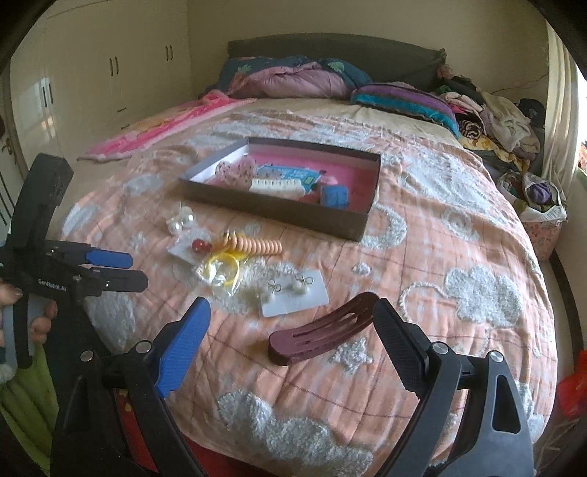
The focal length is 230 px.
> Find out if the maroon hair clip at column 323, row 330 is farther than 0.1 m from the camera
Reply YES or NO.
YES
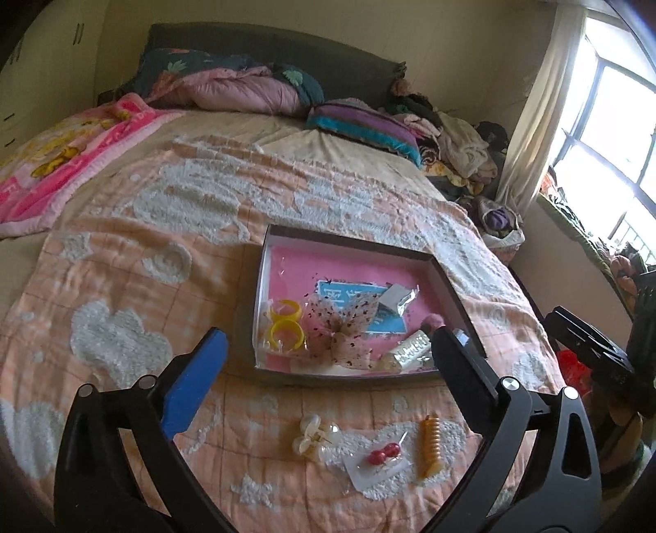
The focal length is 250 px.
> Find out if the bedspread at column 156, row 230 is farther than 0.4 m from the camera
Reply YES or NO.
NO
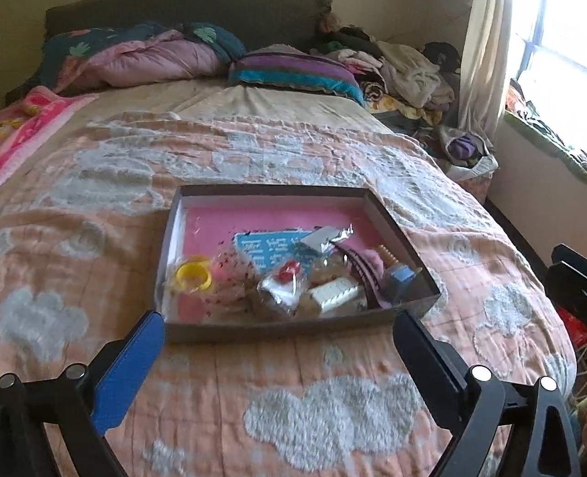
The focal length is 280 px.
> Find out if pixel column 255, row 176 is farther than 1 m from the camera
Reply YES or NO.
NO
